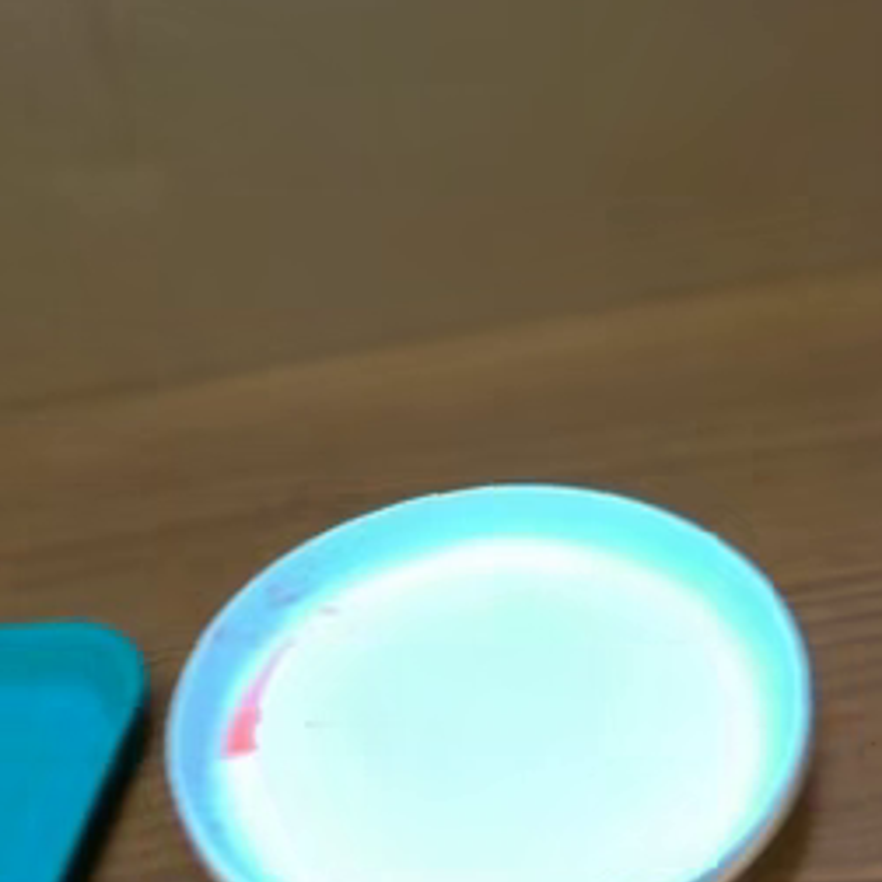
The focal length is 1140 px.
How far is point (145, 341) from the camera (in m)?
0.66
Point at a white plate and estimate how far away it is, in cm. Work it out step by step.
Location: (488, 750)
Edge pixels: (169, 740), (806, 740)
Apparent size = 806 - 169 = 637 px
Real size ≈ 17.8 cm
Depth = focal length · real size / apparent size = 1140 · 17.8 / 637 = 31.9 cm
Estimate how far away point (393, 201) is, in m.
0.61
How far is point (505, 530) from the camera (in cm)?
40.5
